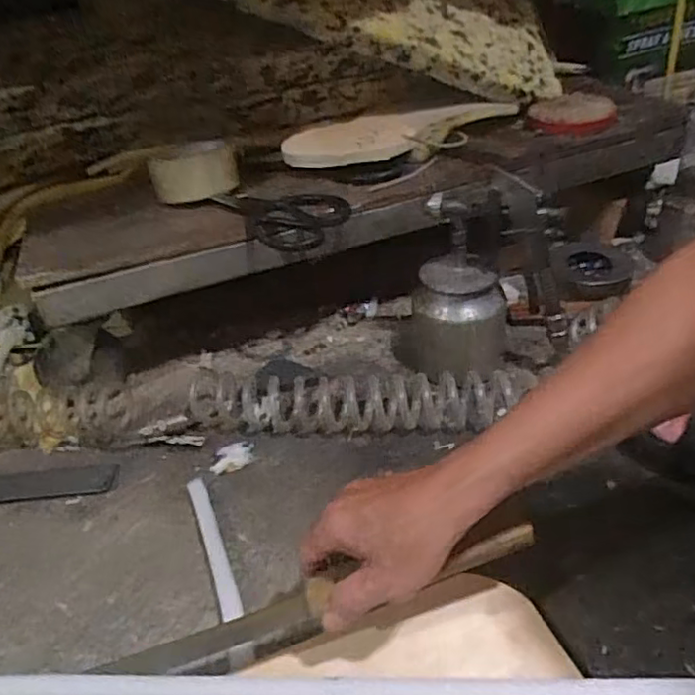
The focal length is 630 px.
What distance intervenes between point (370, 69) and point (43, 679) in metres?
0.746

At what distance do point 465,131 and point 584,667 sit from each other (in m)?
0.586

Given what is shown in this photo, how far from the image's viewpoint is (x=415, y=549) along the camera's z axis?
36.2cm

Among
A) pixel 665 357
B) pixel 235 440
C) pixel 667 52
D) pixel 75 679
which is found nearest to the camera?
pixel 665 357

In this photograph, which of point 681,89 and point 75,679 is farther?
point 681,89

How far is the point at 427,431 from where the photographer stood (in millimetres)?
648

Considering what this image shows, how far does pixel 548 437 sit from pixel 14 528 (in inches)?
20.49

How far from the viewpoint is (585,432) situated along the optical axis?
0.348 meters

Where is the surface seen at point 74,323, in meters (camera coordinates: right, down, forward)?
(-0.283, -0.025, 0.654)

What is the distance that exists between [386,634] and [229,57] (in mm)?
651

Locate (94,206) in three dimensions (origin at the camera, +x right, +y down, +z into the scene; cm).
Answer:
(-32.9, -18.3, 81.8)

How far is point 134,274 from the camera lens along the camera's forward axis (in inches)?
25.03

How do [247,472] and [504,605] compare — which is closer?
[504,605]

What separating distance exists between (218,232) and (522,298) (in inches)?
15.90

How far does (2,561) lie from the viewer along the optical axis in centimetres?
58.1

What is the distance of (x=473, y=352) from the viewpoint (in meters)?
0.687

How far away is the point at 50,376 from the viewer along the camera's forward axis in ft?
2.312

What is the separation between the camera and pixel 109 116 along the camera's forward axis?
748mm

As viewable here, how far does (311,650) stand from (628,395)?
11.50 inches

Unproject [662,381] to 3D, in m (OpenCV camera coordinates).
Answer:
(0.170, 0.018, 0.339)

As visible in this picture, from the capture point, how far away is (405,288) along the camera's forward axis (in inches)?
34.61

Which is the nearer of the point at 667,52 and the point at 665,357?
the point at 665,357

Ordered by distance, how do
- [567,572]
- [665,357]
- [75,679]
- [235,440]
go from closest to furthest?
[665,357] → [75,679] → [567,572] → [235,440]
